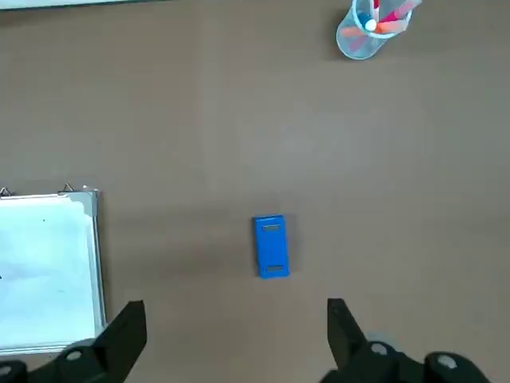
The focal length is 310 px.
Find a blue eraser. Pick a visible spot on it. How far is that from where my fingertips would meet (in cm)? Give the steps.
Where the fingertips would meet: pixel (239, 301), depth ~ 15.6 cm
Blue eraser: pixel (268, 227), depth ~ 53.4 cm
Forward = object depth - fingertip depth = 53.4 - 15.6 = 37.8 cm
Right of the fingertips ~ 2.9 cm
Down from the fingertips ~ 0.4 cm
Total distance = sqrt(forward**2 + right**2 + down**2) = sqrt(37.8**2 + 2.9**2 + 0.4**2) = 37.9 cm
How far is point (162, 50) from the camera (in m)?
0.551
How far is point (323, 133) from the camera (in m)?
0.558
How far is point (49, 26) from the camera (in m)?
0.549
